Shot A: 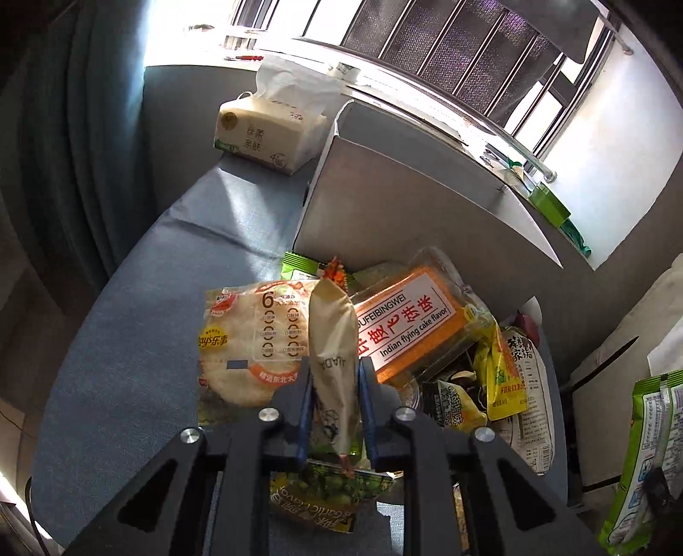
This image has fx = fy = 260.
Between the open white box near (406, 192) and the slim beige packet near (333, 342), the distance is 13.7 centimeters.
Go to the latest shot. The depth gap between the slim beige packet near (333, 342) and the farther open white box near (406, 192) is 8.3 centimeters.
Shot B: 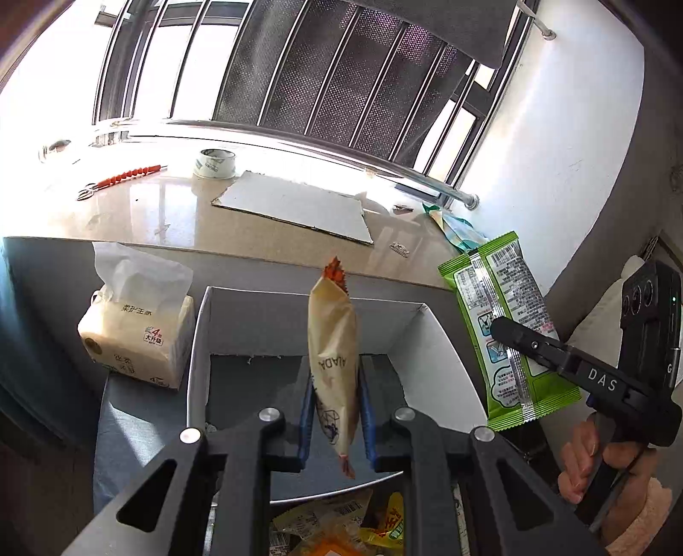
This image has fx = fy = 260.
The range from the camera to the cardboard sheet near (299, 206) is 45.8 centimeters.
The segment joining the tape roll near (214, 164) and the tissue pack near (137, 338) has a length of 38.2 centimeters.
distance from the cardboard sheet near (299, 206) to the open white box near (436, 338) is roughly 32.4 centimeters
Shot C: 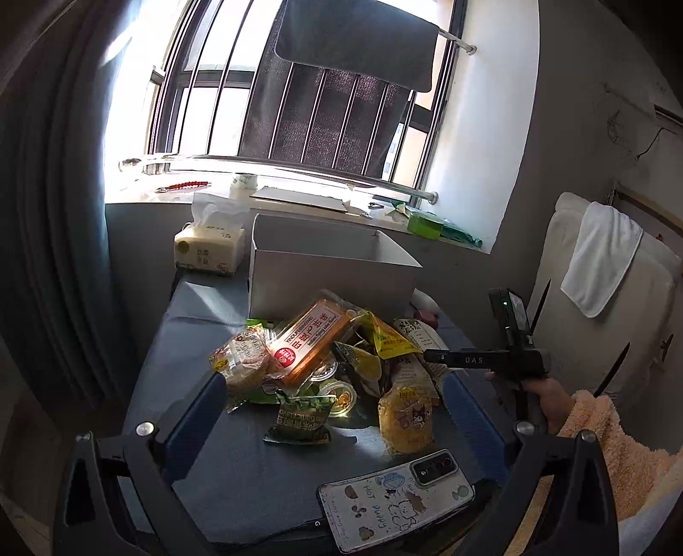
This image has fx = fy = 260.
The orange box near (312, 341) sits 31.4 centimeters from the camera.
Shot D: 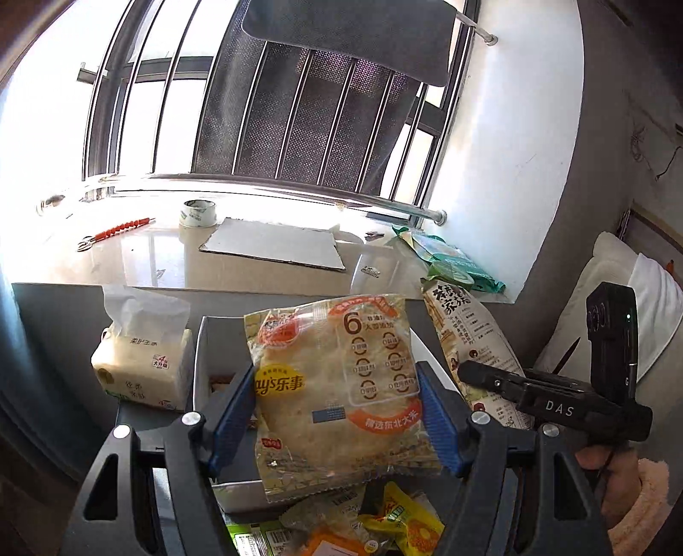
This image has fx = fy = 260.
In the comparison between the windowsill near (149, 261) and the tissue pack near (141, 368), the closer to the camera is the tissue pack.
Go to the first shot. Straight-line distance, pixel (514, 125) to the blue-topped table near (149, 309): 104.1 centimeters.
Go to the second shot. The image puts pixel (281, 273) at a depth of 32.9 centimeters.
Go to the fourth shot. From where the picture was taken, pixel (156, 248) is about 39.6 centimeters away.
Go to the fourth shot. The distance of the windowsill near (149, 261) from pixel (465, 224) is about 90.1 centimeters.
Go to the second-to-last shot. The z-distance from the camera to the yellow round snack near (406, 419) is 25.9 centimeters.
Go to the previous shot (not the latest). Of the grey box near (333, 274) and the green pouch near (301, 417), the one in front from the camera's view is the green pouch.
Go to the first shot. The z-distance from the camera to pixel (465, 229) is 20.0 centimeters.
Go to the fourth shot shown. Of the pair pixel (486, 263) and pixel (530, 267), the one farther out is pixel (486, 263).
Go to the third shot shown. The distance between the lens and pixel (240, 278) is 50.2 centimeters.
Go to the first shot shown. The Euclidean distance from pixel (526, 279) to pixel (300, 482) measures 28.8 centimeters.
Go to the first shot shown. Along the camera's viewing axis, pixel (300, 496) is 9.9 centimeters out.
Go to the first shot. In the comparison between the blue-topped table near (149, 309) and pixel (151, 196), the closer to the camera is the blue-topped table near (149, 309).
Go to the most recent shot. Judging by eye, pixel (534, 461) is 5.3 centimeters from the camera.
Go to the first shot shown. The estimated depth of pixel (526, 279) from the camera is 23.7 centimeters.
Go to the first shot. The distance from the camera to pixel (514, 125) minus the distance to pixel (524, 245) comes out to 39.2 centimeters.
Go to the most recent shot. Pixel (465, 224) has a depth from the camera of 80.4 centimeters.
